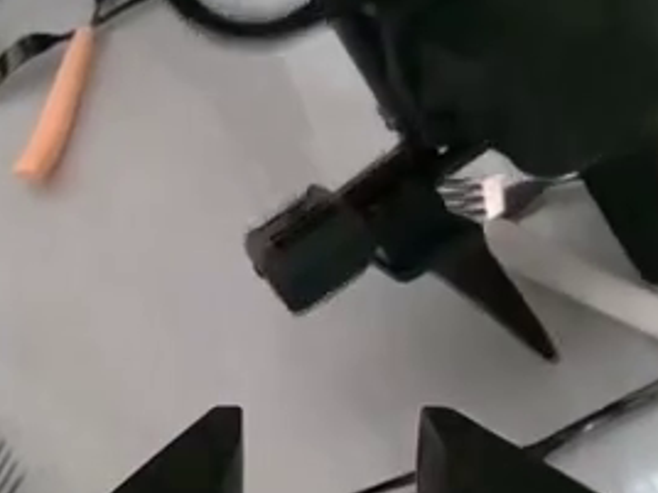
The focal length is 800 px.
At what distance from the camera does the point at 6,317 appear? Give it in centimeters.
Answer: 38.5 cm
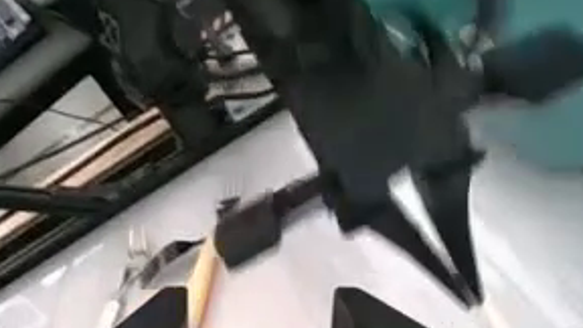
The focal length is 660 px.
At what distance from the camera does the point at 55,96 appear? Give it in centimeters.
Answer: 100.2 cm
